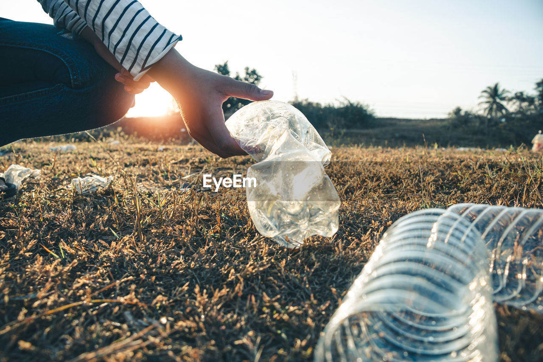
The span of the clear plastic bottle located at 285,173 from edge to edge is 12.0 cm.
